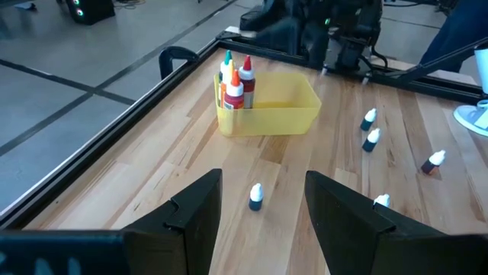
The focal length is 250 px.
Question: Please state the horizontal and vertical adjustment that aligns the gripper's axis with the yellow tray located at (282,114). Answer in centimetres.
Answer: 5.2 right, then 4.9 down

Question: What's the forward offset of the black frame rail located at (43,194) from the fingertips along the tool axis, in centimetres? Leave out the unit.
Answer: 18.4

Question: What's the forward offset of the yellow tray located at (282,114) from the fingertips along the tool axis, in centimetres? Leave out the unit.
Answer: 32.0

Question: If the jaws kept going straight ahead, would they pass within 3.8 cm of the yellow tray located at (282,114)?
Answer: nope

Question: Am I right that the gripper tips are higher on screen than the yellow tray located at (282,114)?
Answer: nope

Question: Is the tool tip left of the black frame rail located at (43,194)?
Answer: nope

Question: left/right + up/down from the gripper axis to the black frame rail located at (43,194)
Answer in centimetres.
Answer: 28.1 left, then 12.3 down

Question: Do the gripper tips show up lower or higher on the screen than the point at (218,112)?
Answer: lower

